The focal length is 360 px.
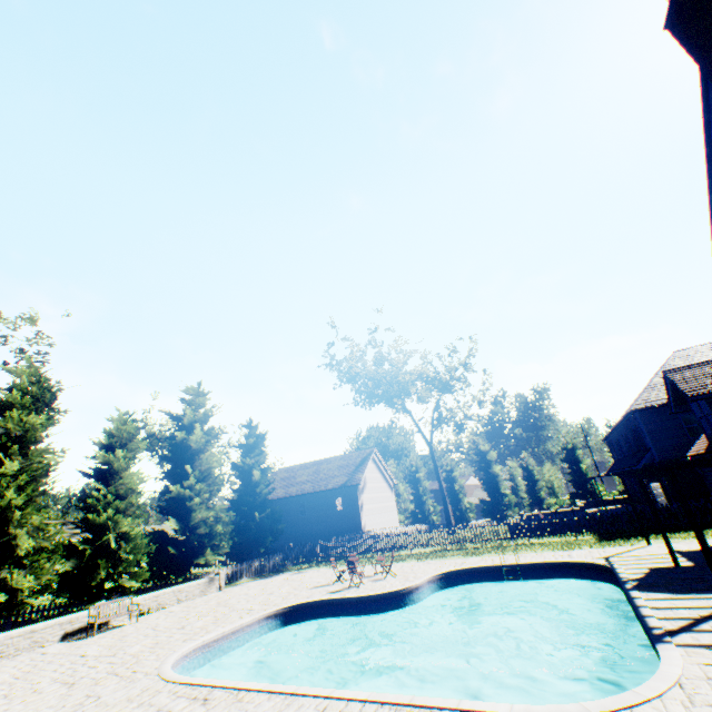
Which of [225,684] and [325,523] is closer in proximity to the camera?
[225,684]

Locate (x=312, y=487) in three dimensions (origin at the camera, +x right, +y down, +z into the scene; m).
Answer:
(-5.29, 15.87, 42.84)

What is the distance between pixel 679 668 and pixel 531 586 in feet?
36.9

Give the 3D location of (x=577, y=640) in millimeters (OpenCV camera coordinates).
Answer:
(8572, 10979, 13750)

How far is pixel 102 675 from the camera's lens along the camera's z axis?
9.68 meters

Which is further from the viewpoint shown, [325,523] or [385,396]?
[325,523]

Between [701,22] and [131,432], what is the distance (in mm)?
26596

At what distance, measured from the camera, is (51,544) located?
1557 centimetres

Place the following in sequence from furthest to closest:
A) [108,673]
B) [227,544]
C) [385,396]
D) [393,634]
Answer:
[385,396]
[227,544]
[393,634]
[108,673]

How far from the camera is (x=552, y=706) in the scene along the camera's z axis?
5438 mm

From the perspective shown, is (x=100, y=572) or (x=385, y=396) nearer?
(x=100, y=572)

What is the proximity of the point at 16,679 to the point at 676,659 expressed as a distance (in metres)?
16.7

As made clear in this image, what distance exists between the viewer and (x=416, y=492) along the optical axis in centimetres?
5456

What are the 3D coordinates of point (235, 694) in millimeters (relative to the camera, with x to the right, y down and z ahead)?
(-2526, 7088, 7449)

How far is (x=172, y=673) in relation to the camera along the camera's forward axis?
8984 mm

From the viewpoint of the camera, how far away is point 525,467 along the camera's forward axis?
48719mm

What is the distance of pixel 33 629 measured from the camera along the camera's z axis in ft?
44.4

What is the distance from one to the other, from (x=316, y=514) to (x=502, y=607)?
2840 centimetres

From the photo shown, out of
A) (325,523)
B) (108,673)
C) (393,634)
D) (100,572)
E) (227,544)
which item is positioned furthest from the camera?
(325,523)

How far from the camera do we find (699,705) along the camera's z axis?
16.6ft

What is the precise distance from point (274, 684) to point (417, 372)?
3015 centimetres

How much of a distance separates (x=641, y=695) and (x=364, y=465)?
1500 inches

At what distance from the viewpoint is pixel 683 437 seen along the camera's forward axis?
22.7 meters
